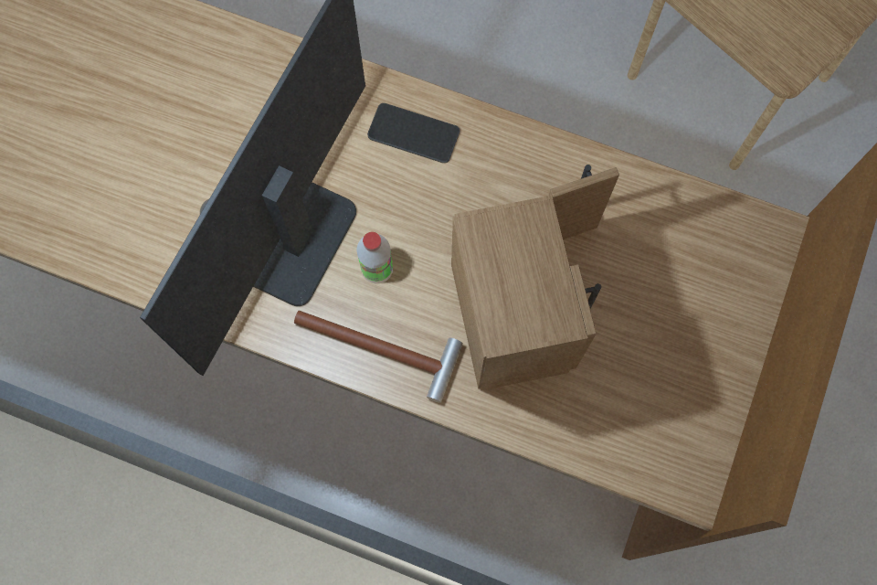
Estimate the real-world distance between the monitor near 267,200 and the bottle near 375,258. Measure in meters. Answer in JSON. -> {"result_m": 0.22}
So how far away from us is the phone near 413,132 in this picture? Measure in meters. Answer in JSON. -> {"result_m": 1.96}
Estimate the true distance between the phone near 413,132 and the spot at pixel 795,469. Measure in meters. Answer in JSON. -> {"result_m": 0.91}
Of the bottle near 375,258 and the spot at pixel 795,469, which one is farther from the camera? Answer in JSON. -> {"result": "bottle near 375,258"}
